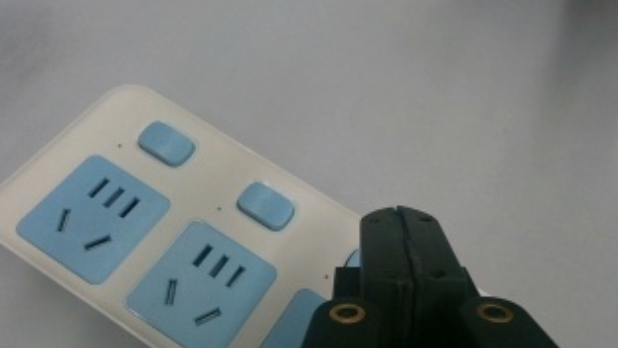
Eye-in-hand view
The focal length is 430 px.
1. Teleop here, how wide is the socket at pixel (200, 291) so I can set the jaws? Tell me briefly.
Looks like 0.034 m.
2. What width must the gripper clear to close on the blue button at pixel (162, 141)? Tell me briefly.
It measures about 0.012 m.
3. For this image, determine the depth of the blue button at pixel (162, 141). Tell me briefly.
Approximately 0.150 m.
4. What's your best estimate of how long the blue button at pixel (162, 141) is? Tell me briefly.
My estimate is 0.019 m.
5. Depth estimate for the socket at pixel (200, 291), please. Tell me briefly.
I'd estimate 0.133 m.
